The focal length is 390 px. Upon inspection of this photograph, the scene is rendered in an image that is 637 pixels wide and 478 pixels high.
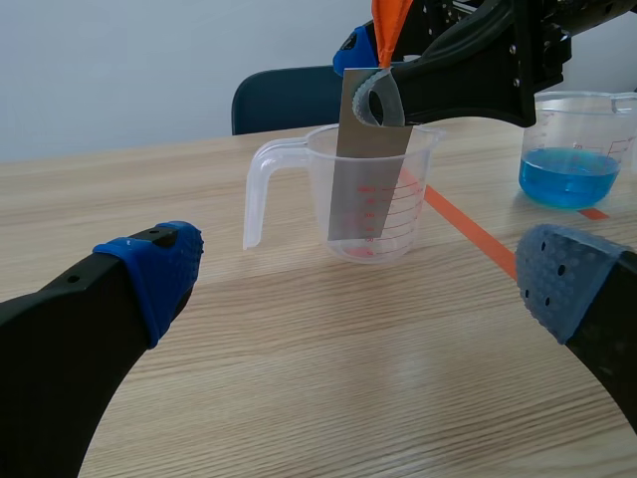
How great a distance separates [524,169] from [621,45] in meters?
1.122

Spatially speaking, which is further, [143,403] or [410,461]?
[143,403]

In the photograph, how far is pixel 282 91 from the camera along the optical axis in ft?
2.282

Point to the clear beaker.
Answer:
(318,190)

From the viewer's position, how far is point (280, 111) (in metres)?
0.704

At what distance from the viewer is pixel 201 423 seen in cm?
18.2

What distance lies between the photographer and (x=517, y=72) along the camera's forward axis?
0.519 feet

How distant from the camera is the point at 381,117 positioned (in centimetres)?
17.3

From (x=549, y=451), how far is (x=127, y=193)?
0.440m

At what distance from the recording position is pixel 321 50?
835mm

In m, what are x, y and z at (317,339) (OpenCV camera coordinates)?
(-0.003, 0.054, 0.227)

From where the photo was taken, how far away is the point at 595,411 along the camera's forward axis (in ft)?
0.584

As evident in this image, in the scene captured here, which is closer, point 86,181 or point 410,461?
point 410,461

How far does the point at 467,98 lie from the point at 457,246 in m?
0.163

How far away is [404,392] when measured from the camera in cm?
19.2

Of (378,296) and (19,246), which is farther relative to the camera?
(19,246)

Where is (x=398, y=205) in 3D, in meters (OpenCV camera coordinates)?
(0.052, -0.027, 0.264)

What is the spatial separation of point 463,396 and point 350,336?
68mm
